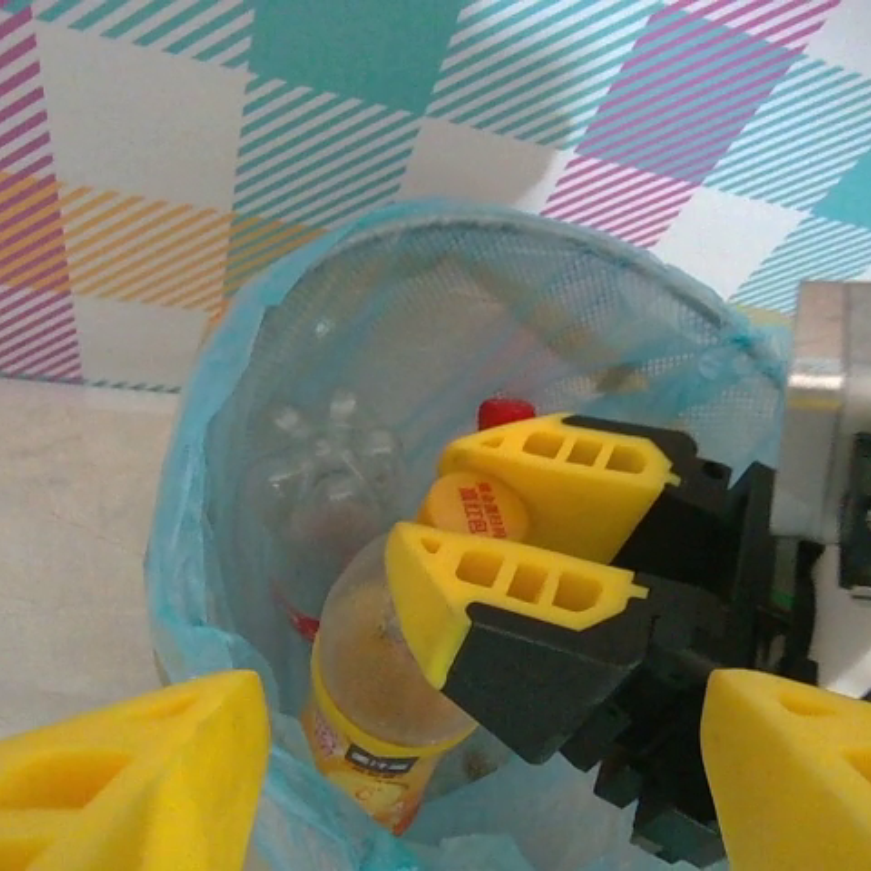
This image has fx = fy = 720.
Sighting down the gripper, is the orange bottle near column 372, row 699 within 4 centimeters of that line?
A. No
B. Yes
A
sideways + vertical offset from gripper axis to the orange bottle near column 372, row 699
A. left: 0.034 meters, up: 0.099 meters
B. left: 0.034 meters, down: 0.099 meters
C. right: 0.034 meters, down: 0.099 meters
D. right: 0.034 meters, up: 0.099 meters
B
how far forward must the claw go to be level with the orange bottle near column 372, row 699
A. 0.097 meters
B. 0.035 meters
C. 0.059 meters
A
